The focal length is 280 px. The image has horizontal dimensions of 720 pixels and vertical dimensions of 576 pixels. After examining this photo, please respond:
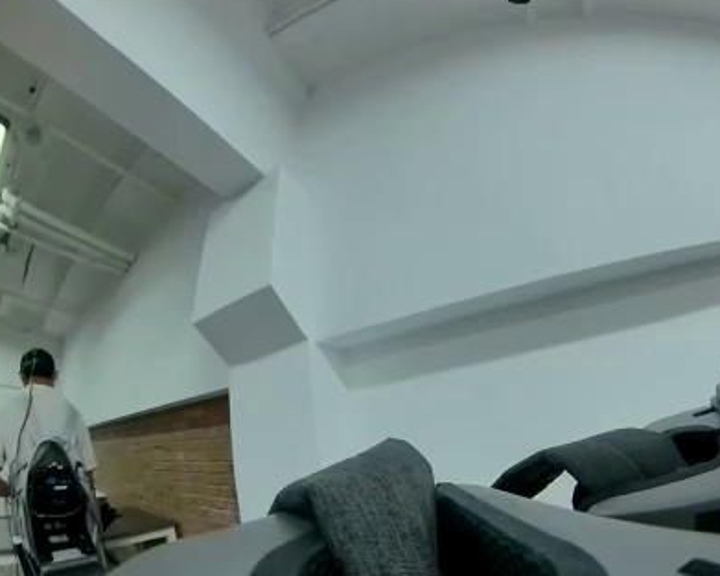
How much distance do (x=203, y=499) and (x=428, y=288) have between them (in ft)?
5.501

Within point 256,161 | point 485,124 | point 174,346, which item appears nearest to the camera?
point 485,124

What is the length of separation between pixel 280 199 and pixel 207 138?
0.385m

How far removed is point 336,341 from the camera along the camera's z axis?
94.0cm

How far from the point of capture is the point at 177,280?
186.1 cm

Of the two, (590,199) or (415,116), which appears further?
(415,116)

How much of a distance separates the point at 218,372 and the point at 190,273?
0.831 meters

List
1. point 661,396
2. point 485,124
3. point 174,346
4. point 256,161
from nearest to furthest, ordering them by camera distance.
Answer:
point 661,396
point 485,124
point 256,161
point 174,346

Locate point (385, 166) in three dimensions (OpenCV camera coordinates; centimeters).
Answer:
(9.3, -50.5, 115.2)

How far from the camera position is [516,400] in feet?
2.290

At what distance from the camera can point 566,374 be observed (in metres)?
0.652

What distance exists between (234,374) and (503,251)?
3.468 feet

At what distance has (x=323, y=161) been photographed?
1399 mm

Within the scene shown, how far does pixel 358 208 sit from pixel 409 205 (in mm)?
219

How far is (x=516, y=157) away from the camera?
87.0 centimetres

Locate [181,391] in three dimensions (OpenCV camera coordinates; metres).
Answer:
(-1.010, 0.517, 1.403)

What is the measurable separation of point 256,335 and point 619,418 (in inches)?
47.32

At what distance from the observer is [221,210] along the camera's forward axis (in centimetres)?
127.7

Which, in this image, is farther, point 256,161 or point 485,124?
point 256,161

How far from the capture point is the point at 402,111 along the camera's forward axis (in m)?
1.288

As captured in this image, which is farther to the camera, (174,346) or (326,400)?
(174,346)

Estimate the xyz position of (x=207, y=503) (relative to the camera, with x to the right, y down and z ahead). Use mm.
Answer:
(-928, 1133, 1231)

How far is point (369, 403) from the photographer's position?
931 millimetres
